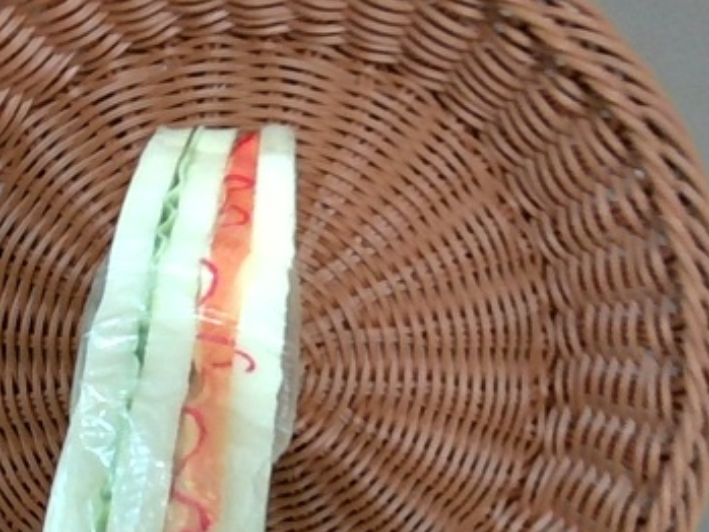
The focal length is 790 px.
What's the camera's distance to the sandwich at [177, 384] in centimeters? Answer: 18.7
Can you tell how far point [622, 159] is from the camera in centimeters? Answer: 24.7
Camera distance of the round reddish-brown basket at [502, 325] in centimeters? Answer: 28.3
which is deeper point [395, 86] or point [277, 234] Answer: point [395, 86]
